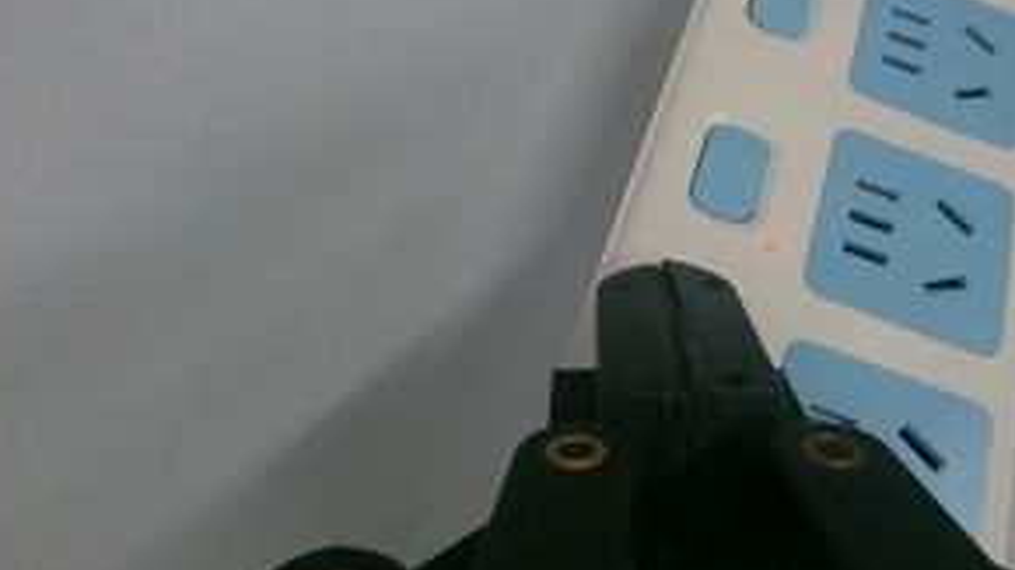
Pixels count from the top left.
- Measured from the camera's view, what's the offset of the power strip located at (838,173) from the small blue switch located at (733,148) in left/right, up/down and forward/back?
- Right by 18 mm, down by 4 mm, forward by 1 mm
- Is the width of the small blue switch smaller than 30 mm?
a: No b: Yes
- b
